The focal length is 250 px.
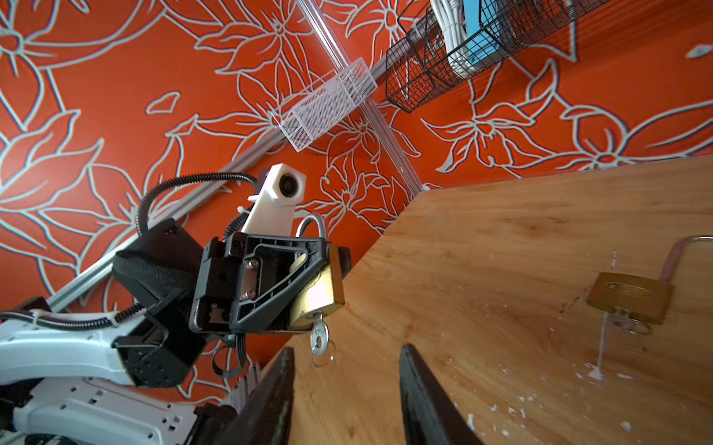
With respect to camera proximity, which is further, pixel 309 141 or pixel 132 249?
pixel 309 141

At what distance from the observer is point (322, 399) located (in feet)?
1.483

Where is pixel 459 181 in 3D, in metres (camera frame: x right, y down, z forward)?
(0.343, -0.095, 0.767)

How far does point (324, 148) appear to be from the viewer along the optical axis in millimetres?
788

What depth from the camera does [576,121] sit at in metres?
0.470

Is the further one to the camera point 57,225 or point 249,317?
point 57,225

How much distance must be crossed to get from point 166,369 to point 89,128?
595 millimetres

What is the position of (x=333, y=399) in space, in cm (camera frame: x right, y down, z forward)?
(-2.5, 30.5, 43.8)

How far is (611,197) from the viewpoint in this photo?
0.402 meters

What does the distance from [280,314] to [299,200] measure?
10.8cm

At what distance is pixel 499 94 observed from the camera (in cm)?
54.0

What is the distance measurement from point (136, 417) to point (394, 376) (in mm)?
362

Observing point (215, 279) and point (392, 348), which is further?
point (392, 348)

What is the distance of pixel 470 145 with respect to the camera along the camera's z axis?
0.669 m

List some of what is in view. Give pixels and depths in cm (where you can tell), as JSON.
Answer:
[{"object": "key", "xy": [318, 334], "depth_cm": 15.3}, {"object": "silver shackle", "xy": [313, 227]}, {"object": "padlock", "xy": [322, 293], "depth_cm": 15.1}]

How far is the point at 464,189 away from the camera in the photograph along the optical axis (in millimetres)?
708

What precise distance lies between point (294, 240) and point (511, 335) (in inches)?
13.11

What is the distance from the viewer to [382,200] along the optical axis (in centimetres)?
88.0
